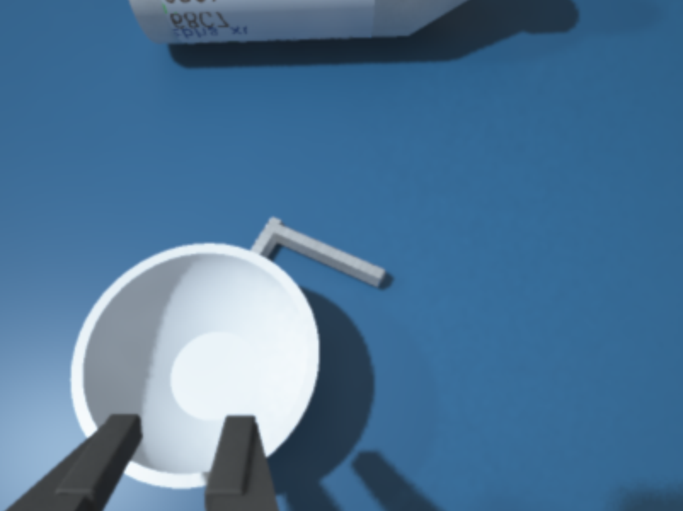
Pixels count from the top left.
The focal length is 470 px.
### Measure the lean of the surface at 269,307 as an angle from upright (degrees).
36

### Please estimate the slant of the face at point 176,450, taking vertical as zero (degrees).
39

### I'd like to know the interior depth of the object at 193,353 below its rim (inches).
1.1

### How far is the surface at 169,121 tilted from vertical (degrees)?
90

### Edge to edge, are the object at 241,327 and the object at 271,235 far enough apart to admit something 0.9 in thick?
Nope

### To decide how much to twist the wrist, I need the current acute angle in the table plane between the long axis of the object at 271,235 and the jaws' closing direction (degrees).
28

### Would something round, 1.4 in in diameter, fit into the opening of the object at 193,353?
Yep

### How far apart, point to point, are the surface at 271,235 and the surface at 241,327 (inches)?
1.6

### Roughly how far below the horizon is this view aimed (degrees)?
62

